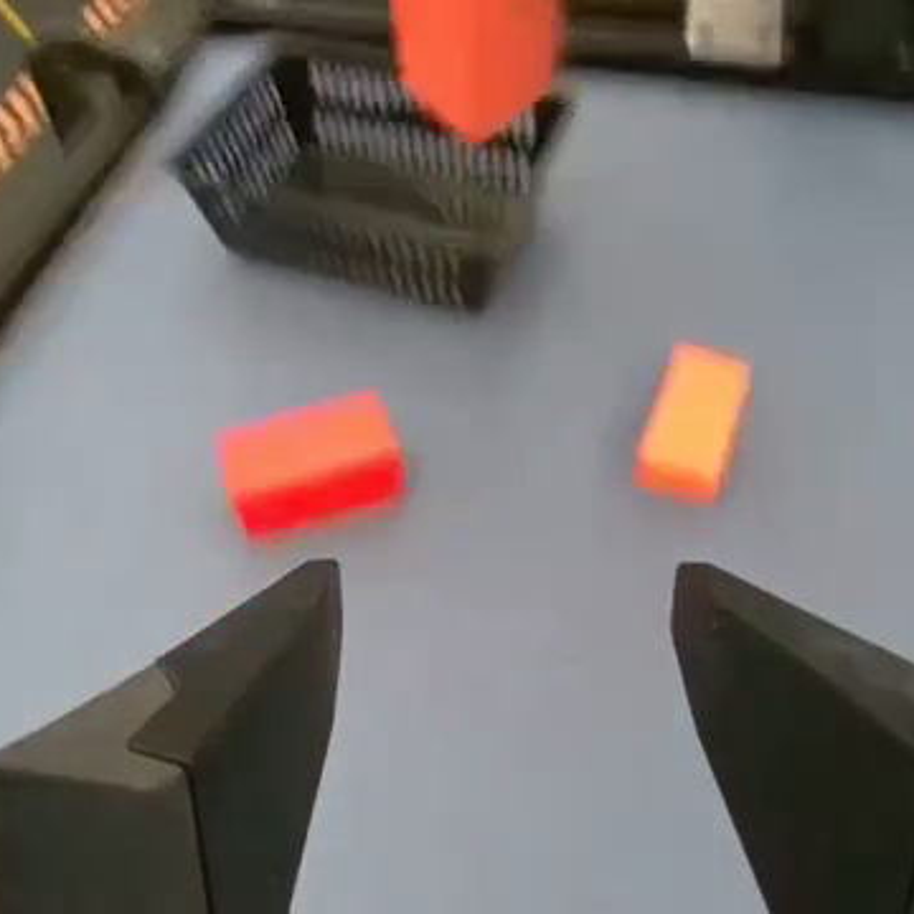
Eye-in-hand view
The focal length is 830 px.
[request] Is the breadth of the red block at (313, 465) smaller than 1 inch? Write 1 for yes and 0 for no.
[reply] 0
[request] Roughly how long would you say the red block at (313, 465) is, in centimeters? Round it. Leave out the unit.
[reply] 6
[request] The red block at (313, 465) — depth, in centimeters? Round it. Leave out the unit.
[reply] 29
